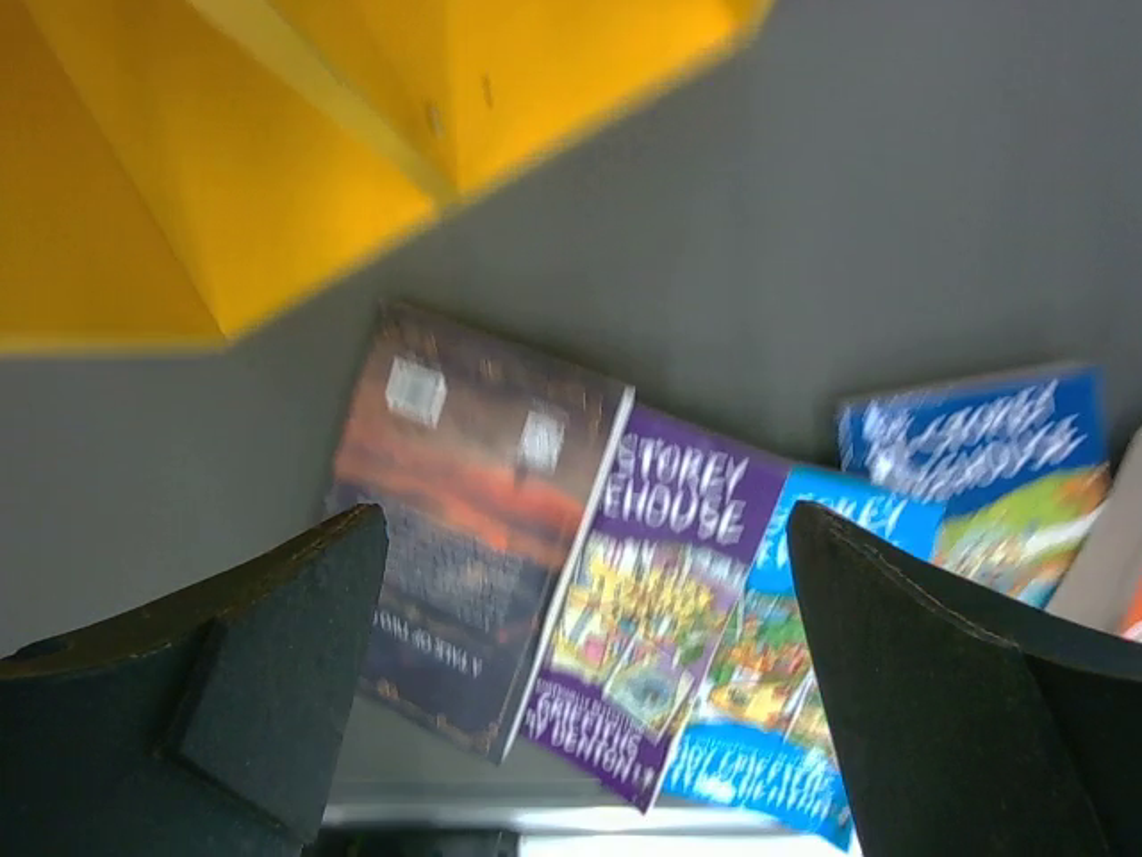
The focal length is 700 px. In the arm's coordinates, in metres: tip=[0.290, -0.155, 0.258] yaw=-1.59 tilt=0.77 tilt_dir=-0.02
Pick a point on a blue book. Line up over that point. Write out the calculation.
Blue book: pixel (1001, 447)
Spot straight below the gripper: (590, 427)
Error right in the image ~ 0.216 m
Error up in the image ~ -0.014 m
Image right, in the arm's axes = (cos(yaw), sin(yaw)) = (cos(-1.59), sin(-1.59)) = (-0.019, -1.000)
Image up, in the arm's axes = (-sin(yaw), cos(yaw)) = (1.000, -0.019)
Move = error right * image right + error up * image up = 0.216 * (-0.019, -1.000) + (-0.014) * (1.000, -0.019) = (-0.018, -0.216) m
Goal = tip + move = (0.290, -0.155) + (-0.018, -0.216) = (0.272, -0.371) m
Length of the move = sqrt((-0.018)**2 + (-0.216)**2) = 0.217 m
Already lined up (within 0.02 m)? 0.217 >= 0.02, so no
